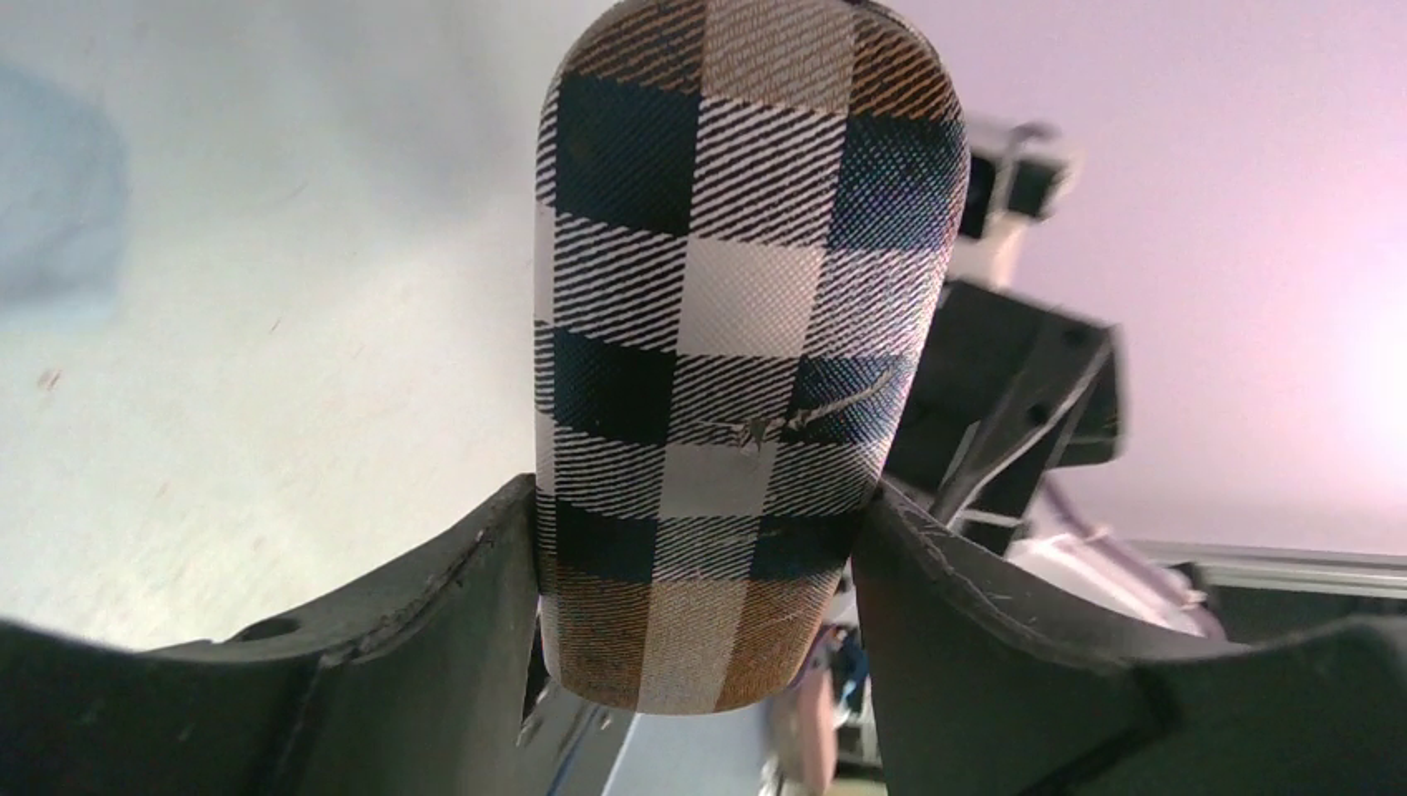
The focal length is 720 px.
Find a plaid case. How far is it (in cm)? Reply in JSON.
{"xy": [754, 141], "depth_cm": 9.3}
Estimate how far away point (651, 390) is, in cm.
11.0
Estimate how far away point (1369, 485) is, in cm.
70.8
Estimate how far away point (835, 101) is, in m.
0.092
